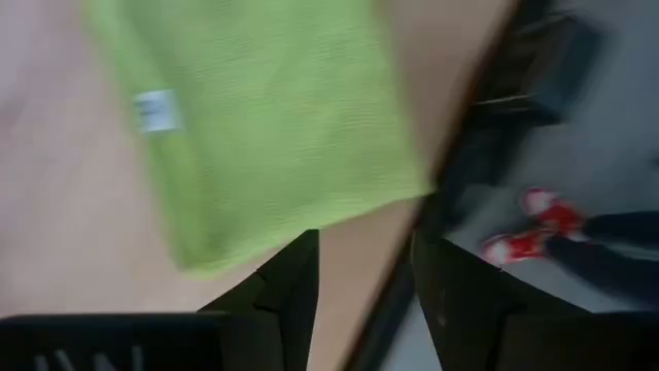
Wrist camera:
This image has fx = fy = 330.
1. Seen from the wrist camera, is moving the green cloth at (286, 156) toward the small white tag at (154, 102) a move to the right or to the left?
left
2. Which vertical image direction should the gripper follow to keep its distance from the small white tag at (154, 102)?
down
